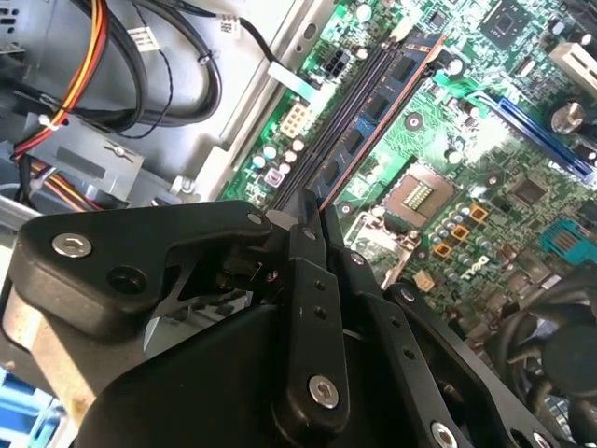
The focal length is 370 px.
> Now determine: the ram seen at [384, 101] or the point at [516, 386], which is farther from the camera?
The point at [516, 386].
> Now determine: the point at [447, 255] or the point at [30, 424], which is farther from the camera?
The point at [447, 255].
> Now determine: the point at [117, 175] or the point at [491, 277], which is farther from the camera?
The point at [491, 277].
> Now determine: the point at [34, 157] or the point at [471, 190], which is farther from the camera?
The point at [471, 190].
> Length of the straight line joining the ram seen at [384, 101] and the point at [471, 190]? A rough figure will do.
Approx. 14 cm.
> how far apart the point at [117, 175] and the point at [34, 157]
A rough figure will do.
Approx. 5 cm.
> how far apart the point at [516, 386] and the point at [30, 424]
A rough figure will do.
Approx. 26 cm.
